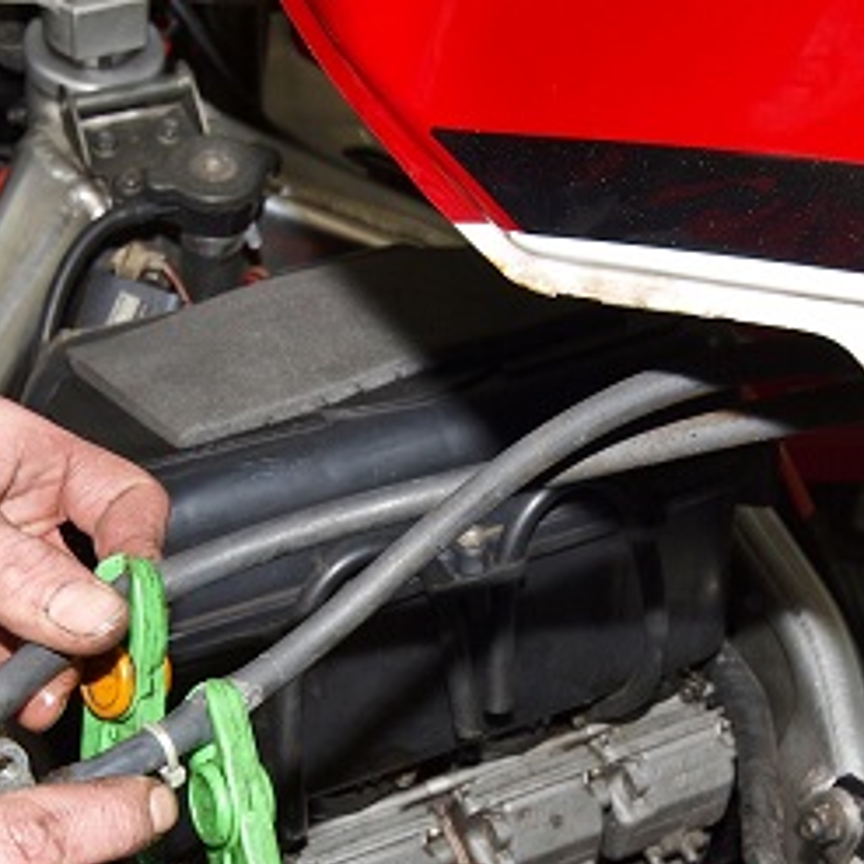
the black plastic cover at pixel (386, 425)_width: 0.249 m
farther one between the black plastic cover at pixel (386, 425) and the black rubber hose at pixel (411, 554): the black plastic cover
